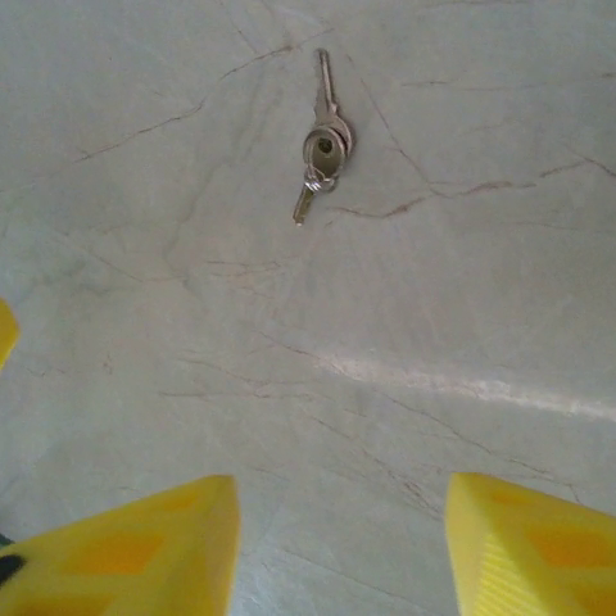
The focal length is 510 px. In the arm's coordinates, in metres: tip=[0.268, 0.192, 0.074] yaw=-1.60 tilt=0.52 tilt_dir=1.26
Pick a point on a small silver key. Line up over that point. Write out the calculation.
Small silver key: pixel (324, 141)
Where the gripper would land: (445, 368)
Gap right in the picture ≈ -0.036 m
Gap up in the picture ≈ 0.063 m
Picture right, in the arm's axes = (cos(yaw), sin(yaw)) = (cos(-1.60), sin(-1.60)) = (-0.029, -1.000)
Picture up, in the arm's axes = (-sin(yaw), cos(yaw)) = (1.000, -0.029)
Move = gap right · picture right + gap up · picture up = -0.036 · (-0.029, -1.000) + 0.063 · (1.000, -0.029) = (0.064, 0.034) m
Goal = tip + move = (0.268, 0.192) + (0.064, 0.034) = (0.332, 0.226) m
Distance to move = √(0.064² + 0.034²) = 0.072 m
Already lined up (within 0.02 m)? 0.072 ≥ 0.02, so no
